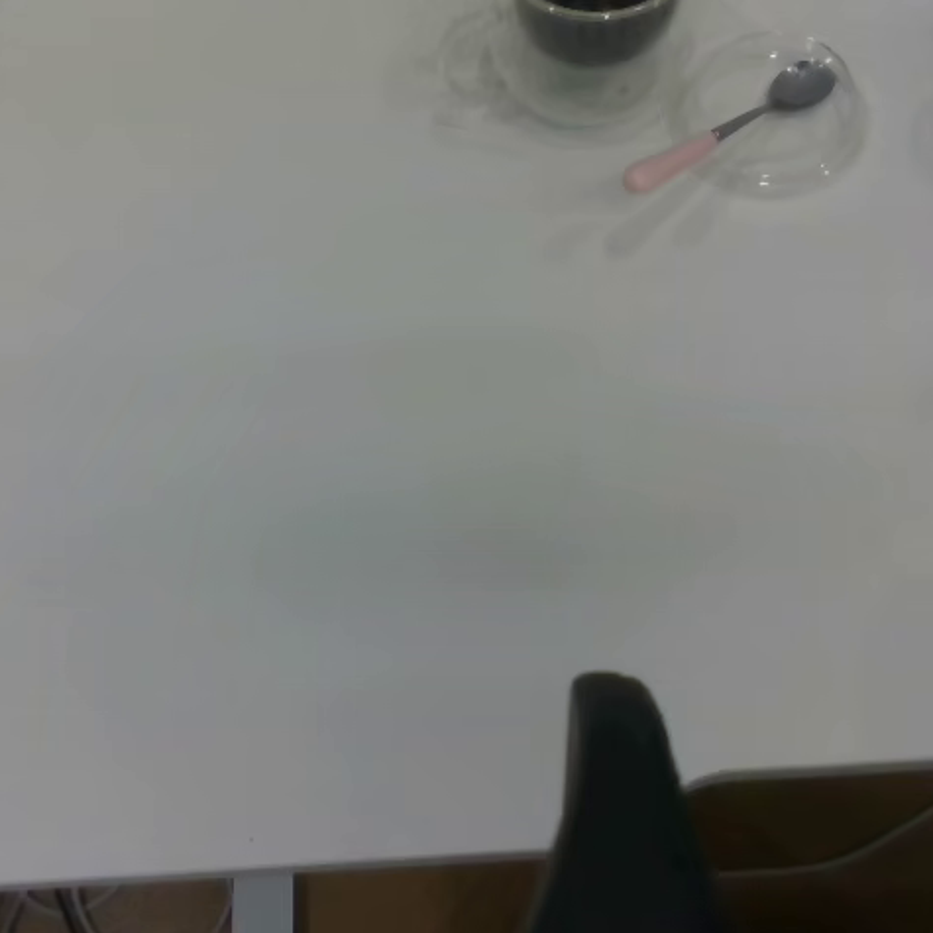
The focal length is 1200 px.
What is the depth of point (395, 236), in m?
0.573
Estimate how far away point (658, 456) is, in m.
0.513
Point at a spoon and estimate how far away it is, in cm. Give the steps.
Location: (804, 85)
Edges: (623, 179), (830, 71)
Span in the image = sqrt((830 - 623)^2 + (179 - 71)^2) = 233 px
Real span ≈ 11.4 cm
Distance from the camera = focal length * real span / span in the image = 1200 * 11.4 / 233 = 58.7 cm
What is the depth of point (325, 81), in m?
0.616
